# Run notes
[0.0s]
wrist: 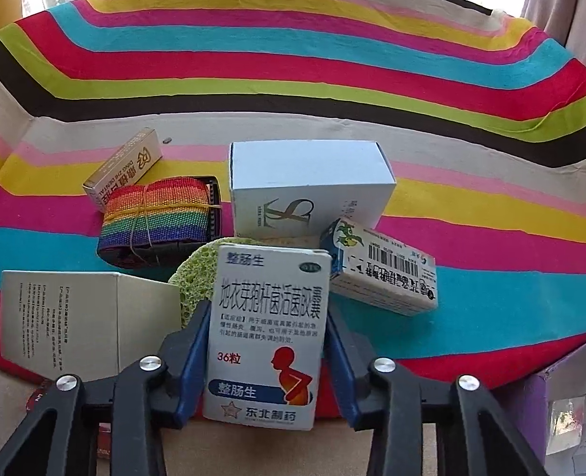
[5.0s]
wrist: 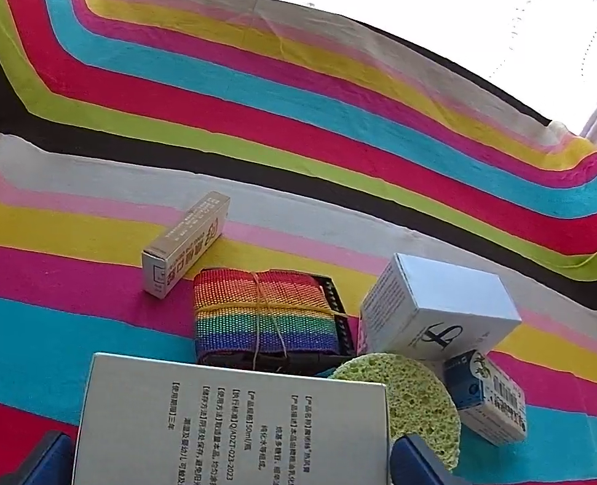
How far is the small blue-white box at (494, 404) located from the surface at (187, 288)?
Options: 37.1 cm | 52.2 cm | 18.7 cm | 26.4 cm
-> 18.7 cm
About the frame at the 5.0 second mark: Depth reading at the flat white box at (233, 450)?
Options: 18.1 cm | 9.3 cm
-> 9.3 cm
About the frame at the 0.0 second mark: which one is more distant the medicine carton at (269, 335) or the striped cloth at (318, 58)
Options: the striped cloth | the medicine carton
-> the striped cloth
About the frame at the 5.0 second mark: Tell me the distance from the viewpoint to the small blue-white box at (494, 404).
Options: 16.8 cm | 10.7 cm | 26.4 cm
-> 16.8 cm
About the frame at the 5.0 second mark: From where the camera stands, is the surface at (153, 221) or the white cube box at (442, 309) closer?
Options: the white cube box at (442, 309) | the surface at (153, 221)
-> the white cube box at (442, 309)
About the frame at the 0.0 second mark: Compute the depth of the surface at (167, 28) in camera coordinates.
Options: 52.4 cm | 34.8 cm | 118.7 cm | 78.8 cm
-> 34.8 cm
